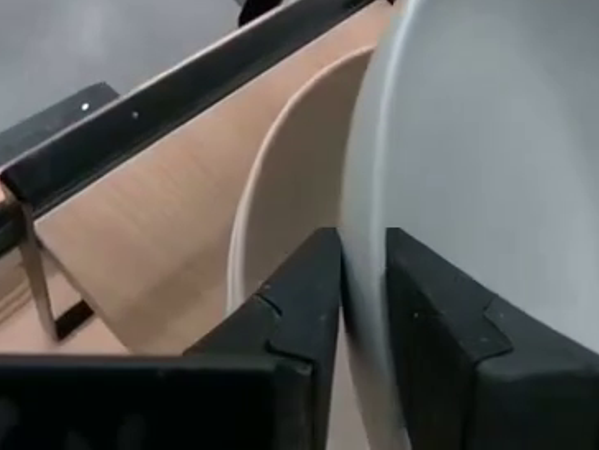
What's the distance between the gripper's fingertips and the white plate @ (517, 160)?
1: 6 cm
2: 14 cm
3: 9 cm
Answer:
3
